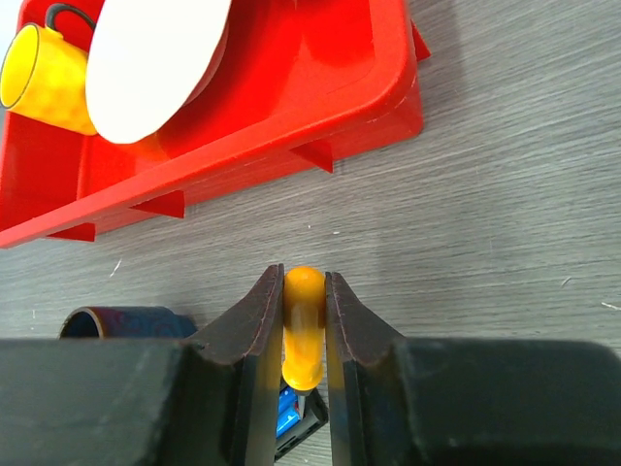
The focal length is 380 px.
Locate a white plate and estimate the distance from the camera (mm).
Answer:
[147,58], 356 mm

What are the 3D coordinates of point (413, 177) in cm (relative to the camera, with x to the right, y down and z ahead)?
(5.9, -3.2, 21.9)

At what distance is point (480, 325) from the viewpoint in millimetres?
187

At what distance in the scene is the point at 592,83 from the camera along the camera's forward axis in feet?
0.581

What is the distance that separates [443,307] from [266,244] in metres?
0.130

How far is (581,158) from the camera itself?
17.5cm

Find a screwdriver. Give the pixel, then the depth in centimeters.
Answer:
(303, 321), 13.8 centimeters

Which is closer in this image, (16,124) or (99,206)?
(99,206)

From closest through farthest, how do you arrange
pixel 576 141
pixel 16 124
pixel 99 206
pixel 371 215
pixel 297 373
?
pixel 297 373
pixel 576 141
pixel 371 215
pixel 99 206
pixel 16 124

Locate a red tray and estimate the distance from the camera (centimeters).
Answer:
[320,108], 16.4 centimeters

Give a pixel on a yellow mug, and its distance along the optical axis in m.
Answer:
[44,68], 0.350 m

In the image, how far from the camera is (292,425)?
8.77 inches

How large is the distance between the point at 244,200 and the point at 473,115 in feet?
0.557

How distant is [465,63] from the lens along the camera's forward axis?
0.213m

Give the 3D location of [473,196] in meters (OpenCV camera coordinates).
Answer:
(0.085, -0.019, 0.199)

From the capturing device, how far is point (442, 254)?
20.3 centimetres

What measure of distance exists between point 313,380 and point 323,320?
0.123ft

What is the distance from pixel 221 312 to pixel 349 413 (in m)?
0.245

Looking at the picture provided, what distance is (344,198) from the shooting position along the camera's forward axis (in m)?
0.243

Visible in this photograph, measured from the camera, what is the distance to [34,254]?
493mm

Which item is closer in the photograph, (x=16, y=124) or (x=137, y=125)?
(x=137, y=125)
